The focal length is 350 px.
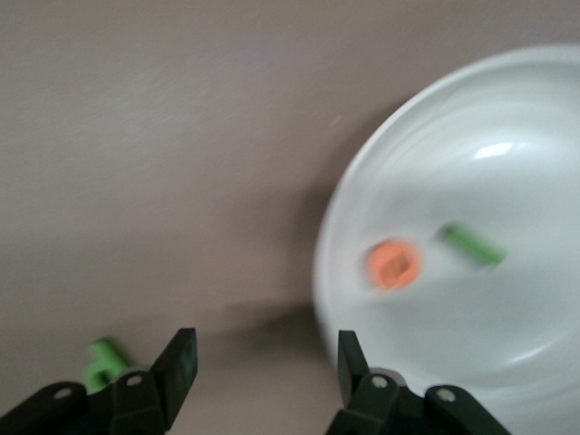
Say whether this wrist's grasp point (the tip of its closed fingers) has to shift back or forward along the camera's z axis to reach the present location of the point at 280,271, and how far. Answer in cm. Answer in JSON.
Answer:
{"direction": "forward", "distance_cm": 3.0}

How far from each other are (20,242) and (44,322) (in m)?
0.048

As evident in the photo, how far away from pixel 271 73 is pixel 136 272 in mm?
130

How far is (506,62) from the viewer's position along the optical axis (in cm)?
15.0

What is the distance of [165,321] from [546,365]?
21.6cm

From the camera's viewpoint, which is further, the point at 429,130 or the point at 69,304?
the point at 69,304

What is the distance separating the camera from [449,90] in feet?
0.510

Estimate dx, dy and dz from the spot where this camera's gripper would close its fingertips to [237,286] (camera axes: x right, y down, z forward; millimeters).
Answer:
(-20, -22, 32)

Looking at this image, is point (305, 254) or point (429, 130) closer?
point (429, 130)

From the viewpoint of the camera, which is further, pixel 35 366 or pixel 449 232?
pixel 35 366

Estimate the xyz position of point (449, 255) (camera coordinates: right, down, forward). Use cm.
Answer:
(8.3, 1.9, 18.6)

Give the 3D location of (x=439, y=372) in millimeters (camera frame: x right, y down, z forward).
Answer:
(83, 87, 196)

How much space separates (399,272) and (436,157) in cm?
6.2

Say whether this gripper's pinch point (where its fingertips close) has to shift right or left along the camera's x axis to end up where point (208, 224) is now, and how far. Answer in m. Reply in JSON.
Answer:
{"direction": "left", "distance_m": 0.034}

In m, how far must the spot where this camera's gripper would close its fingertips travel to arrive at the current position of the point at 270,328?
0.036

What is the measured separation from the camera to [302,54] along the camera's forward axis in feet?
0.575

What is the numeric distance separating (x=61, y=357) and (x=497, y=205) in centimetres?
26.1

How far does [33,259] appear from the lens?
0.197m

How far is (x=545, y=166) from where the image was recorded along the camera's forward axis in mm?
177

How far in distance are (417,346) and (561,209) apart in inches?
4.10

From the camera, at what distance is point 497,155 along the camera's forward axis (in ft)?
0.580

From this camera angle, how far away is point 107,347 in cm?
20.0

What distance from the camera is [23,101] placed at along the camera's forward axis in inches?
7.20

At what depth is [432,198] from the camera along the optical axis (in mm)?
181

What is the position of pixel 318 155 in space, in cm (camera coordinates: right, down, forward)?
(1.4, -3.3, 18.3)
